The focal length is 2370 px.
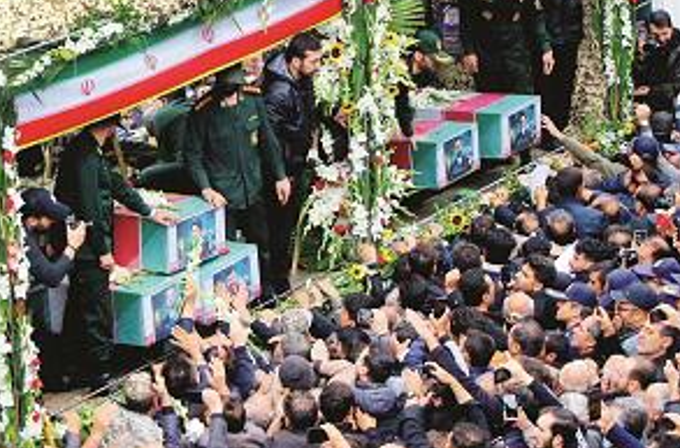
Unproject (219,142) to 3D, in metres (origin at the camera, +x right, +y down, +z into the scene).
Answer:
(-0.80, -0.54, 15.71)

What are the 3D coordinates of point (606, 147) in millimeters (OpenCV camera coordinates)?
(2130, -613, 19139)

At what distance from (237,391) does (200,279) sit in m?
2.10

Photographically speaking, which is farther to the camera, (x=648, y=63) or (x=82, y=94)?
(x=648, y=63)

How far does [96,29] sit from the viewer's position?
13.8 metres

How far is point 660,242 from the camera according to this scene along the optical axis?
15.0 meters

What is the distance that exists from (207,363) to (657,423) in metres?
2.90

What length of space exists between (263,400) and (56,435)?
5.27 ft

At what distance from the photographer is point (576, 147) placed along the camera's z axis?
60.3 feet

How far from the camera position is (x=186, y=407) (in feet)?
44.0

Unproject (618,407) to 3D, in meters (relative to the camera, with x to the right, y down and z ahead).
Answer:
(1.38, 0.91, 11.90)

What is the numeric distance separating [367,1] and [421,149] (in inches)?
68.8

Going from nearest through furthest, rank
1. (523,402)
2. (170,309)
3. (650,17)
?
(523,402), (170,309), (650,17)

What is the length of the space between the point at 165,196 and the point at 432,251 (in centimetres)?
180

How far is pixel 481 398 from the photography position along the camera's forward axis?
12.3m

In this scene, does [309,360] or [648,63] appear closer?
[309,360]

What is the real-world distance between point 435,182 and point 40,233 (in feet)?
14.9

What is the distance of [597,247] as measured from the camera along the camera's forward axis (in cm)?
1502

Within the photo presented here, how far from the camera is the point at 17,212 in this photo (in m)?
13.3

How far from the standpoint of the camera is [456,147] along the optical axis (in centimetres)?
1789

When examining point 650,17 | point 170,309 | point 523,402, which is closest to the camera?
point 523,402

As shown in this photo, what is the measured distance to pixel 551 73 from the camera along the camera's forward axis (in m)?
19.2
